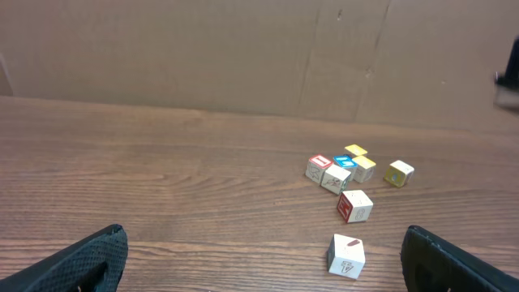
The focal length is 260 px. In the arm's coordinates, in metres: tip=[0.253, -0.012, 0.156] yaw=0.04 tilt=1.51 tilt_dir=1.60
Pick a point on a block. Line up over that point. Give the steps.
Block: at (345, 255)
Going straight down, the gripper lands: below the image
Gap right in the image: about 0.106 m
Gap up in the image: about 0.111 m
Image right, in the arm's axes = (cos(yaw), sin(yaw)) = (cos(0.04), sin(0.04)) = (0.999, 0.040)
Image up, in the arm's axes = (-sin(yaw), cos(yaw)) = (-0.040, 0.999)
Move = gap right * image right + gap up * image up = 0.106 * (0.999, 0.040) + 0.111 * (-0.040, 0.999) = (0.101, 0.115) m
New position = tip + move = (0.253, -0.012) + (0.101, 0.115) = (0.354, 0.103) m
Length of the move = sqrt(0.101^2 + 0.115^2) = 0.153 m
Lined up before the move (within 0.02 m)? 0.153 >= 0.02, so no
